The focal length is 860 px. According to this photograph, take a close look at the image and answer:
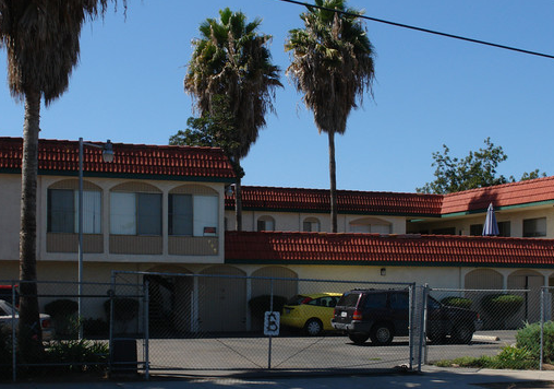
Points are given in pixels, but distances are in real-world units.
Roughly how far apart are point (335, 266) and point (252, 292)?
3.51m

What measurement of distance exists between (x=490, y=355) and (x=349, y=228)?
786 inches

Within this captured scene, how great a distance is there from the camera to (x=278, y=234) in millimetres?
33305

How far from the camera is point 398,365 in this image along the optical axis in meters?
18.1

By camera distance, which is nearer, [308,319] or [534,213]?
[308,319]

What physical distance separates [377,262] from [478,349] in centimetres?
1035

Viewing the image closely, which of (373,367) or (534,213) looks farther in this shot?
(534,213)

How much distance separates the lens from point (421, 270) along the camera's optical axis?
114ft

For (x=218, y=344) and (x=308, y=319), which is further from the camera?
(x=308, y=319)

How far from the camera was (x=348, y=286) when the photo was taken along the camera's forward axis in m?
33.5

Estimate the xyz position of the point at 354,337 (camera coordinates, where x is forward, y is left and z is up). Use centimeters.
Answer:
(2413, -222, -404)

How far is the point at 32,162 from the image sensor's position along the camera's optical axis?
55.0ft

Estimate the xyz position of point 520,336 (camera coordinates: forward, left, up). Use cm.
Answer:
(1999, -575, -333)

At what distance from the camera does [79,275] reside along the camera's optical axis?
26886 millimetres

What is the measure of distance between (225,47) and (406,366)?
2313cm

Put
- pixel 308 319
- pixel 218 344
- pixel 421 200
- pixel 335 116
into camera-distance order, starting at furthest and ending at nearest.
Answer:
pixel 421 200
pixel 335 116
pixel 308 319
pixel 218 344

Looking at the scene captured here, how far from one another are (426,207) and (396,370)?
89.4ft

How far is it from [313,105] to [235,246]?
25.8ft

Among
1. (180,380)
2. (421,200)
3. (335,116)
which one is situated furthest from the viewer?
(421,200)

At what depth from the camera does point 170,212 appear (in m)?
30.9

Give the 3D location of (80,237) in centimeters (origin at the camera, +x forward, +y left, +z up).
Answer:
(2597, 592, -131)

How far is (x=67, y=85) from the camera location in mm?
16907

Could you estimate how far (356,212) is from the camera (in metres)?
41.1
